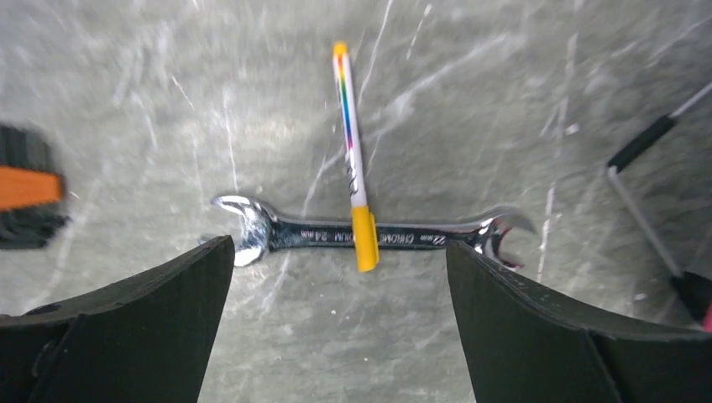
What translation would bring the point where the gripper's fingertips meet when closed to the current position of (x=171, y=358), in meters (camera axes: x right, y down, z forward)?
(-0.045, 0.026, -0.049)

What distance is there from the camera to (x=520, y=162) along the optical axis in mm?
250

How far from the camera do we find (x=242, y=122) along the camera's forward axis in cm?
22.9

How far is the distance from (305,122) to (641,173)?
0.243 m

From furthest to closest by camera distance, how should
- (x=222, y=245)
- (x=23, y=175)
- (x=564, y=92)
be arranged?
(x=564, y=92), (x=23, y=175), (x=222, y=245)

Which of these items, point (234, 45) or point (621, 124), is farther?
point (621, 124)

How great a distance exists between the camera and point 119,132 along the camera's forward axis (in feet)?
0.733

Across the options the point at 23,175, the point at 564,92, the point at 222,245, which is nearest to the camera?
the point at 222,245

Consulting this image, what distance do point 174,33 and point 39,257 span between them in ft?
0.549

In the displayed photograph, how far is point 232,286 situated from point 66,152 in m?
0.133

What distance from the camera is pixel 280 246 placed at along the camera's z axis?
240mm

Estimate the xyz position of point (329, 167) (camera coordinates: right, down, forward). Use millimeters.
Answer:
(-17, -24, 238)

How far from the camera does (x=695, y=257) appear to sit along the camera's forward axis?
10.79 inches

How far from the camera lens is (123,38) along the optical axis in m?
0.215

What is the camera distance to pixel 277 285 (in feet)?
0.814

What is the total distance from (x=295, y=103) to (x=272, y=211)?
0.233 feet

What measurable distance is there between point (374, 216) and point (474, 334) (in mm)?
138

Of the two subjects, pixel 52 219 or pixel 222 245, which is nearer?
pixel 222 245

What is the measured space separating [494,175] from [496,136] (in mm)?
27

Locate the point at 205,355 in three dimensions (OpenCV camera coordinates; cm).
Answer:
(-5.1, 5.2, 12.3)

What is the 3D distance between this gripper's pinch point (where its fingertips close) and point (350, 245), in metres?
0.096

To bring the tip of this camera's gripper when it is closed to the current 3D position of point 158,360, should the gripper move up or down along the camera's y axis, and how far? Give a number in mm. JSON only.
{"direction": "down", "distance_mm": 23}

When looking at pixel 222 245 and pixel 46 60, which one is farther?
pixel 46 60

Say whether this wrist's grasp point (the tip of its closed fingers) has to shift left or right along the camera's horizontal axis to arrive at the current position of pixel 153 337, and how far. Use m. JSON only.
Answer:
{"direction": "left", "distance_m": 0.045}

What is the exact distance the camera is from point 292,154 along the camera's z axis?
235mm

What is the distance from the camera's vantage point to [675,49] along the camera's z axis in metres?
0.247

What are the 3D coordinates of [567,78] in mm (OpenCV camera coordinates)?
(144, -85, 243)
